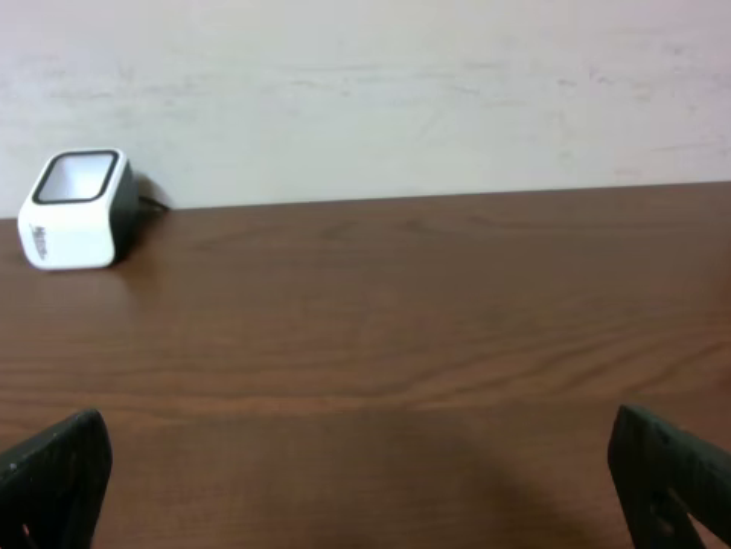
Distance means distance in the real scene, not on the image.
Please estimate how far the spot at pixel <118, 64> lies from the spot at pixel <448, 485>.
50.3cm

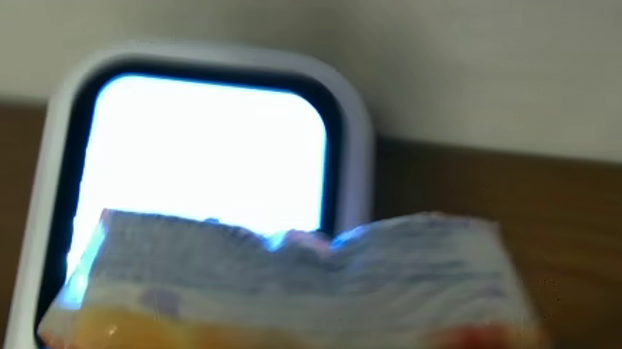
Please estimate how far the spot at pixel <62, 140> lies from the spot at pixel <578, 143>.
23.3cm

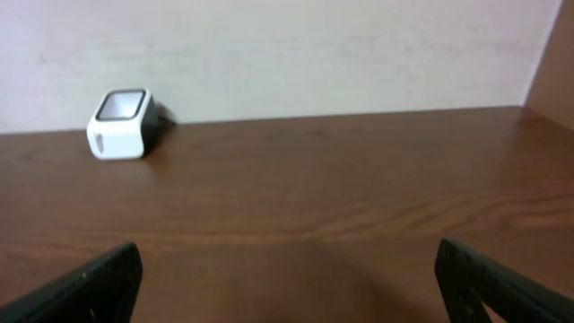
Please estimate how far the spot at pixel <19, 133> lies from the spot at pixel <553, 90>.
104.4cm

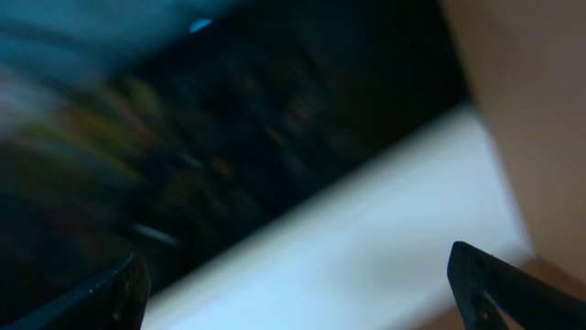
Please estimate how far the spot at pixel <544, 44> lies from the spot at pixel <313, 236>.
48.2cm

